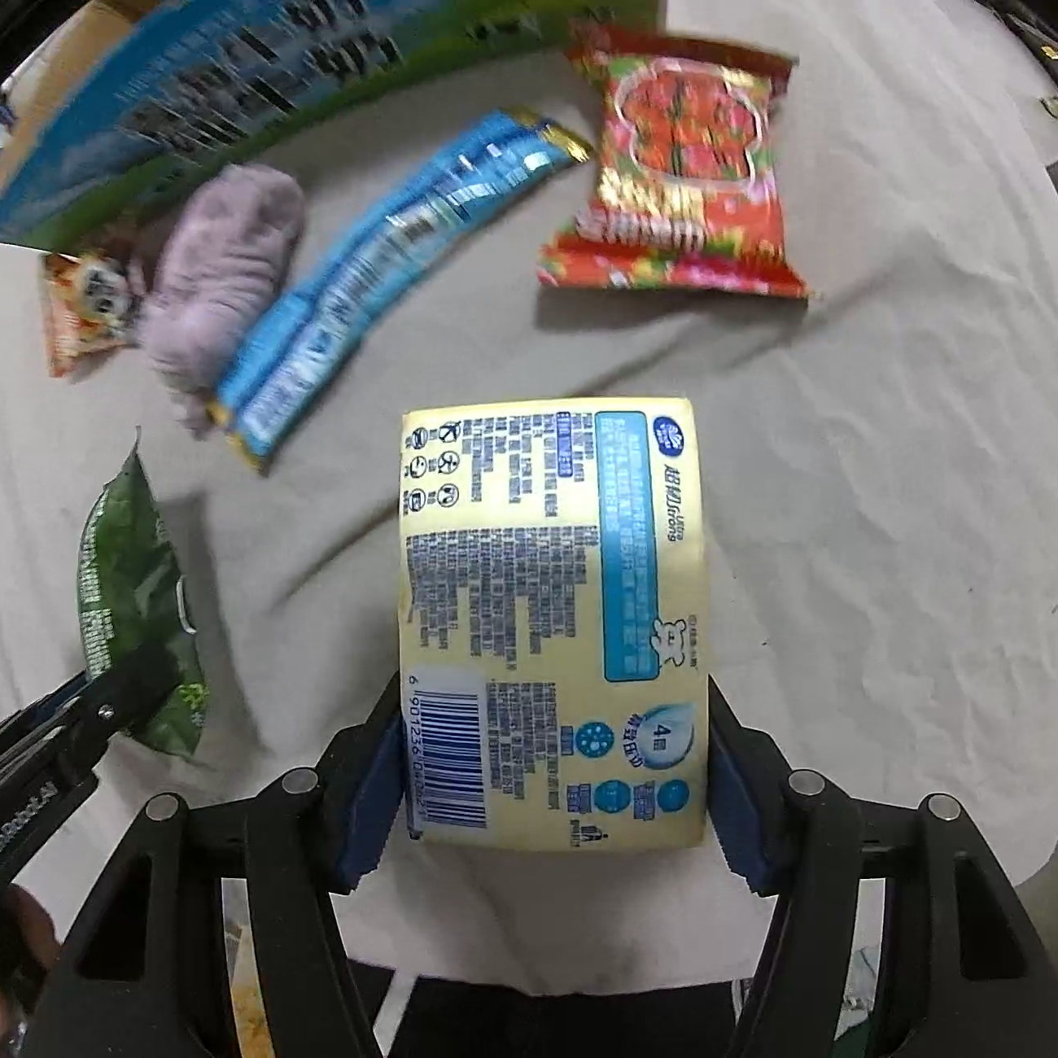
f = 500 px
the yellow tissue pack width estimate: 5.4 centimetres
